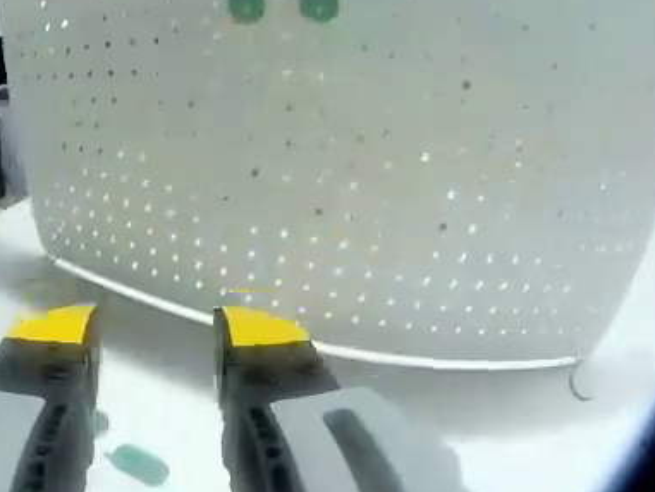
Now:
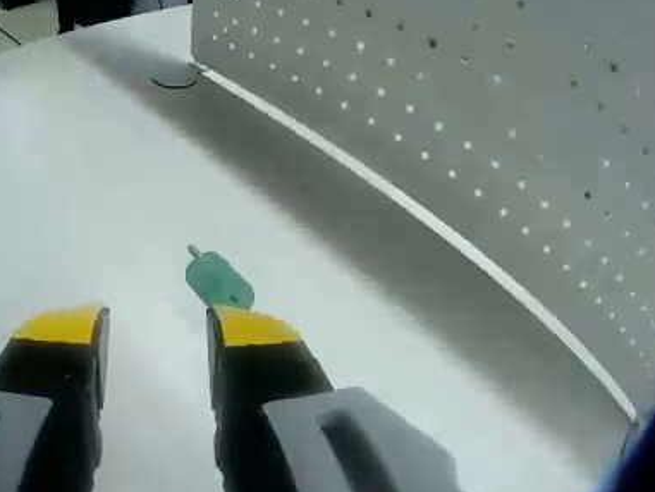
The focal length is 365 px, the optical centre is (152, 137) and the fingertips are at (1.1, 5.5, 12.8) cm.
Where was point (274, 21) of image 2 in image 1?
[103, 205]
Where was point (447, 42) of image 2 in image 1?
[235, 194]
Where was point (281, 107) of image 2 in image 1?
[121, 278]
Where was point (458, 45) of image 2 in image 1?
[245, 194]
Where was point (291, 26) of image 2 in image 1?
[116, 207]
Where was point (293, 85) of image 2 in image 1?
[132, 252]
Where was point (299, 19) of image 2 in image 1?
[121, 201]
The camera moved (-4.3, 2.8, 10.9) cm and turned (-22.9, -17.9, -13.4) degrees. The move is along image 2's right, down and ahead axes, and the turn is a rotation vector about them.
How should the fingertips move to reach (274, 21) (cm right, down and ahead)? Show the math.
Match in image 1: (103, 205)
Lens distortion: too large to triangulate
Depth by eye ≈ 29.1 cm
Right of the camera ≈ 10.5 cm
Down from the camera ≈ -10.0 cm
From the fingertips = (right, down, depth) − fingertips = (10.5, -10.0, 29.1) − (1.1, 5.5, 12.8) = (9.4, -15.5, 16.3) cm
Between the fingers? no
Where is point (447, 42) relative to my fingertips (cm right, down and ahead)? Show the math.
Match in image 1: (235, 194)
Lens distortion: too large to triangulate
Depth by eye ≈ 16.9 cm
Right of the camera ≈ 18.8 cm
Down from the camera ≈ -6.1 cm
From the fingertips = (right, down, depth) − fingertips = (18.8, -6.1, 16.9) − (1.1, 5.5, 12.8) = (17.7, -11.6, 4.1) cm
Between the fingers? no
